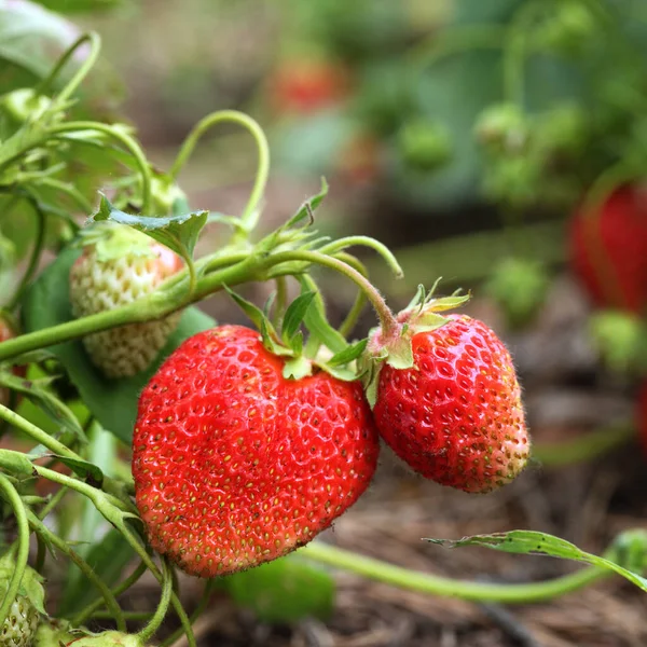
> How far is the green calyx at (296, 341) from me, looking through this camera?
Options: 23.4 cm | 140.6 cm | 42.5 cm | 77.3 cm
23.4 cm
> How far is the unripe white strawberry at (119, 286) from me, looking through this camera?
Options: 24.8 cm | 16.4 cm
24.8 cm
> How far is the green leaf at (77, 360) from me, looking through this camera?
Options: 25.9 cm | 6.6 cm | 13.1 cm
25.9 cm
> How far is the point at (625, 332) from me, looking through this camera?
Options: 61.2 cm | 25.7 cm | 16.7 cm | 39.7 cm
39.7 cm
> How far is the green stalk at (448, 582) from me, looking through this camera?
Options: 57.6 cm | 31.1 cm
31.1 cm
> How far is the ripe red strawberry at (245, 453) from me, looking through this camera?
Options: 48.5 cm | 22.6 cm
22.6 cm
